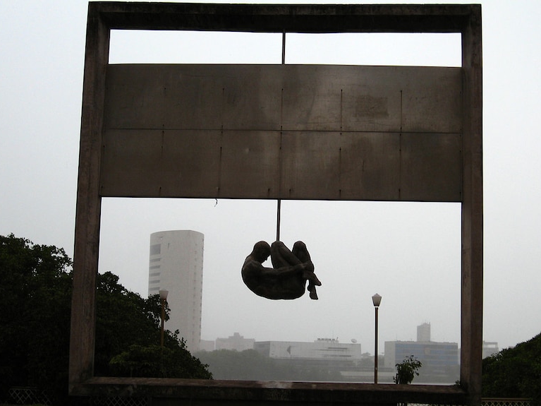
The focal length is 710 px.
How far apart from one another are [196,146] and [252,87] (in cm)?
118

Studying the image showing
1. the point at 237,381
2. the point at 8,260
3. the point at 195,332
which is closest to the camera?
the point at 237,381

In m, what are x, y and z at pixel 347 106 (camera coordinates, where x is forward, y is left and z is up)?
(10.33, -1.11, 1.39)

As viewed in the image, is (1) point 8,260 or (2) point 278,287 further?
(1) point 8,260

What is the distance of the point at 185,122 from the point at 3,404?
16.9 metres

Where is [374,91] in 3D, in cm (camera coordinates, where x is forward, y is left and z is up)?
(1037, -152, 162)

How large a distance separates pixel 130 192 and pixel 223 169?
4.53 feet

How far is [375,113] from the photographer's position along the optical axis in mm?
10309

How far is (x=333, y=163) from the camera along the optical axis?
10.2m

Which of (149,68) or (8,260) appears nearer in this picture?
(149,68)

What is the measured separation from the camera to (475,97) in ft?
32.9

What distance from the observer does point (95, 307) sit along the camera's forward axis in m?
10.1

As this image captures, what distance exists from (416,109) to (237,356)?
5.42 m

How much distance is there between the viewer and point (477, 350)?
9446mm

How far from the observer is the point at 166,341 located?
29870mm

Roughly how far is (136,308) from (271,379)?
22.4 m

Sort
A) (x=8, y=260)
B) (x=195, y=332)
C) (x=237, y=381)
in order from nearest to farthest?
(x=237, y=381) < (x=195, y=332) < (x=8, y=260)

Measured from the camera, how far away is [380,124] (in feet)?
33.6

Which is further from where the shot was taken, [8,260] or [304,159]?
[8,260]

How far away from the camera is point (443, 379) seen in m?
12.3

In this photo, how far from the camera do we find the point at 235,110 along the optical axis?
1037cm

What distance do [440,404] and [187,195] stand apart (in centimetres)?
458

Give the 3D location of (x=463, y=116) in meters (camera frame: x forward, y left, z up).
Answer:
(10.20, -2.75, 1.23)
